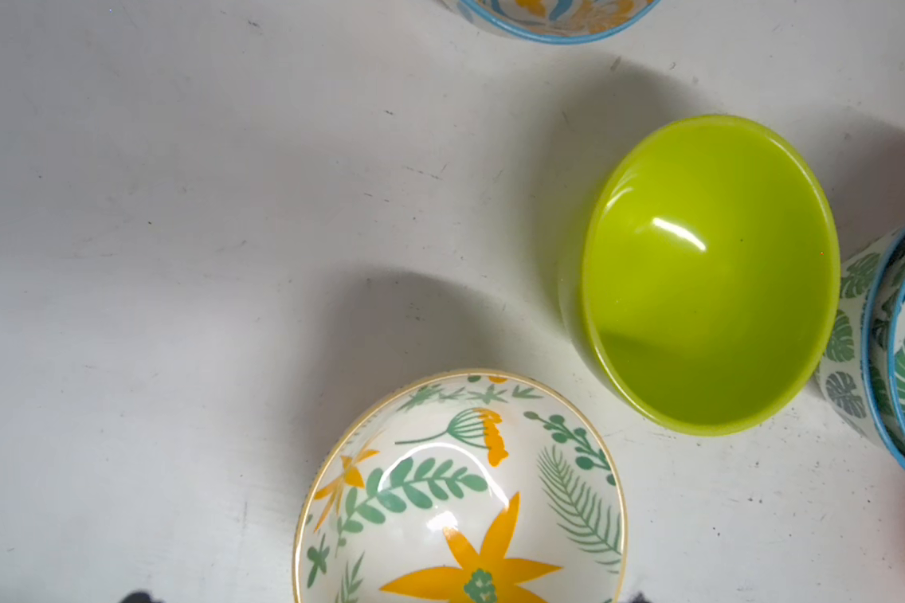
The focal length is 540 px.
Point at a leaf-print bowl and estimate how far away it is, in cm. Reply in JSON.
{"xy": [459, 558], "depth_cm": 22.9}
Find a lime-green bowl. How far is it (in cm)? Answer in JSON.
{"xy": [708, 273], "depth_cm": 23.8}
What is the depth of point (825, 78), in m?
0.270
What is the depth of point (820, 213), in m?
0.204
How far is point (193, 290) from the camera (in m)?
0.214
